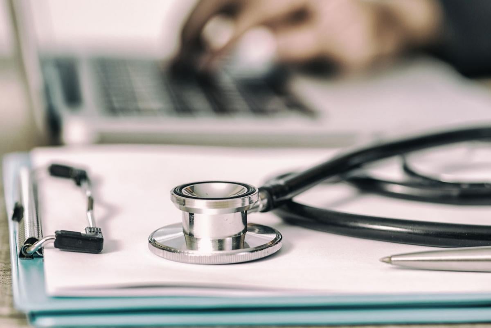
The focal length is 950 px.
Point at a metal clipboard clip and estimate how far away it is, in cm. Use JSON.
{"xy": [33, 222], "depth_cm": 32.0}
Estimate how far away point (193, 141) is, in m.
0.507
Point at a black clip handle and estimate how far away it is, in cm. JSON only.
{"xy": [80, 240], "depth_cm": 29.8}
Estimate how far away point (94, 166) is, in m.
0.425
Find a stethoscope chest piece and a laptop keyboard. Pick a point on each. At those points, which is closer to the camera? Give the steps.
Stethoscope chest piece: pixel (214, 226), depth ≈ 29.4 cm
Laptop keyboard: pixel (186, 92), depth ≈ 64.2 cm
Compare the depths: 29.4 < 64.2
Closer: stethoscope chest piece
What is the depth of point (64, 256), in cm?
29.3
